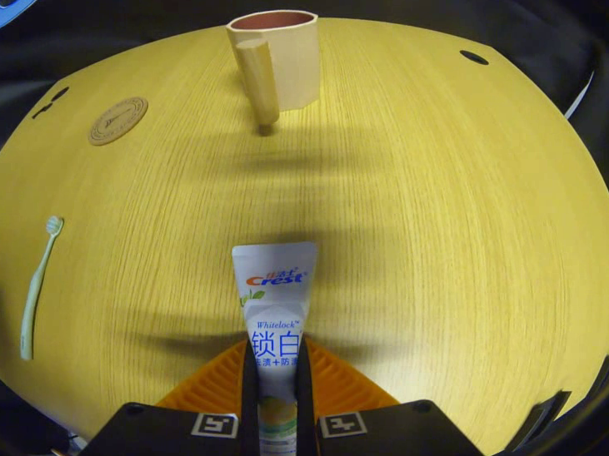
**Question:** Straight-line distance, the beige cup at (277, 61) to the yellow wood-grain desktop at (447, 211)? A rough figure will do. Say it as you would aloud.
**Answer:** seventeen centimetres

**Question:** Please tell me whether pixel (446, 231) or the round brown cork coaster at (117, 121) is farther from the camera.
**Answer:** the round brown cork coaster at (117, 121)

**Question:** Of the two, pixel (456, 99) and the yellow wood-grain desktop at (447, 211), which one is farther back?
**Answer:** pixel (456, 99)

